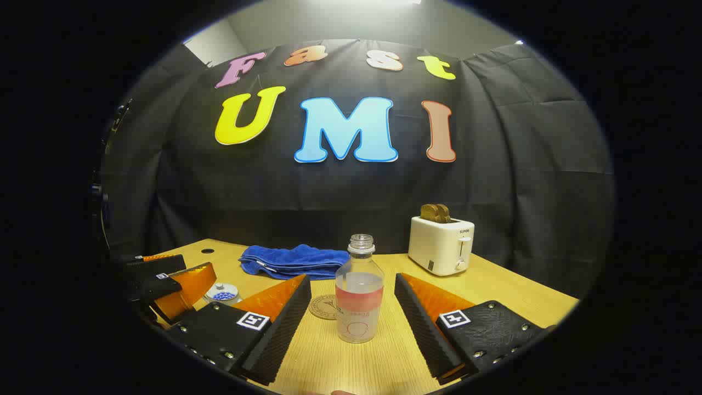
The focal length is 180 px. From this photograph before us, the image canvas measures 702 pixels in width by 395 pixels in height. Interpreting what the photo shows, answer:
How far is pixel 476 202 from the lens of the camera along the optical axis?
58.8 centimetres

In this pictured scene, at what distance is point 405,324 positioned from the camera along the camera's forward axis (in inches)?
8.69

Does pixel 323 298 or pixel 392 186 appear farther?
pixel 392 186

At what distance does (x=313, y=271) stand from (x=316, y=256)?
0.062 m

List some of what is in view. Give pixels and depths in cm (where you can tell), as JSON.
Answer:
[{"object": "coaster", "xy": [322, 306], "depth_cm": 27.2}, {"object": "wooden table", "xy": [510, 299]}, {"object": "uncapped water bottle", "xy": [359, 296]}]

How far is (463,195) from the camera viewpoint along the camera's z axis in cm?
59.7

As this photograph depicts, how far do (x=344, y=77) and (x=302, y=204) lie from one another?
65.1cm

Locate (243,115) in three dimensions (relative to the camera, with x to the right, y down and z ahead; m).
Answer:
(-0.493, -0.443, 0.591)

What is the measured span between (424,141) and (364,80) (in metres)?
0.405

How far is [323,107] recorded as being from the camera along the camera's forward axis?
23.31 inches

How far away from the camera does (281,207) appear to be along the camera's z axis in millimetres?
605

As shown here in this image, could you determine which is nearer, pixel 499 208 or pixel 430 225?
pixel 430 225

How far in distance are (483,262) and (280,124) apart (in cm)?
93.2

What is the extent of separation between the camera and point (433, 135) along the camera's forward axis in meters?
0.597

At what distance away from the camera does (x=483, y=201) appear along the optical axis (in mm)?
584

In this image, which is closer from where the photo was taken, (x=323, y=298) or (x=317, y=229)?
(x=323, y=298)

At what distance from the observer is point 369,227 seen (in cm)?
60.1

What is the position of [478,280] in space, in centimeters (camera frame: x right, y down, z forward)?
(32.8, 23.0, 32.6)
